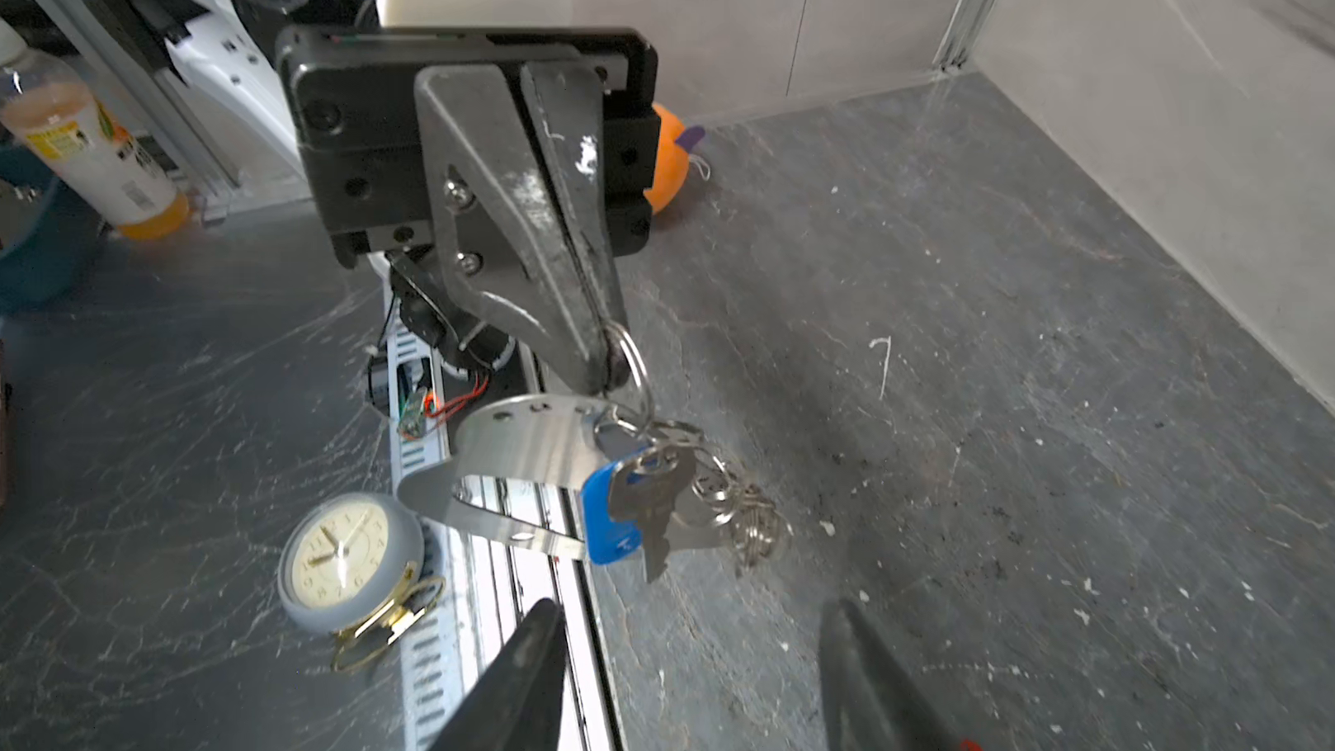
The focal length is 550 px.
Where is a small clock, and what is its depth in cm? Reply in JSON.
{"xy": [353, 581], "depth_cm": 37.5}
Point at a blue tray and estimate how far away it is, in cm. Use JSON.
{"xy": [56, 244], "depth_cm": 52.1}
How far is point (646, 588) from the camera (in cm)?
42.4
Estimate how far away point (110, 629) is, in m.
0.392
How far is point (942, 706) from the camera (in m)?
0.391
